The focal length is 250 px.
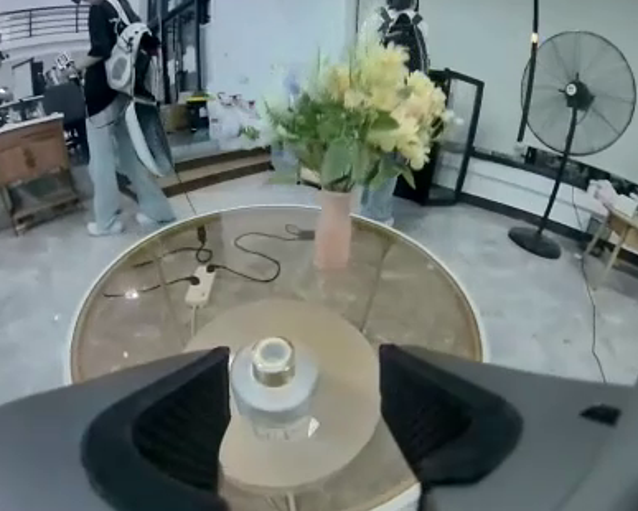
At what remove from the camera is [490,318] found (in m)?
0.969

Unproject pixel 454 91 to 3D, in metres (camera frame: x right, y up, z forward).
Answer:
(1.059, 1.218, 1.551)

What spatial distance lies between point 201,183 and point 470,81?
7.569 ft

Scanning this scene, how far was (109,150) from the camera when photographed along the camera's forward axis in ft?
3.326

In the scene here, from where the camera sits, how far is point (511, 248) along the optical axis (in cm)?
149.0

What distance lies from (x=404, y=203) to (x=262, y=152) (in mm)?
1736

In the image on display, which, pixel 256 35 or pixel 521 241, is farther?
pixel 256 35

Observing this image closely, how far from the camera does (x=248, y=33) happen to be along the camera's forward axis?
2431 mm

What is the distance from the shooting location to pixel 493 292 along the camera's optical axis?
1114mm

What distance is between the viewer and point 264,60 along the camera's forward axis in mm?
2517

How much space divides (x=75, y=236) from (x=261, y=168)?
5.852 feet

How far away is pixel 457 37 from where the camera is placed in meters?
1.590

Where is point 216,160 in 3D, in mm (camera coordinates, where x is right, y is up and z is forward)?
(-1036, 958, 2284)

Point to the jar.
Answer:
[271, 388]

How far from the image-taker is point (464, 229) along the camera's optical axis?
65.25 inches

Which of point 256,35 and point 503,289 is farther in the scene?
point 256,35

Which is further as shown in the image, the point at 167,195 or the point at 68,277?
the point at 167,195

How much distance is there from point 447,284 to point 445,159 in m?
2.017
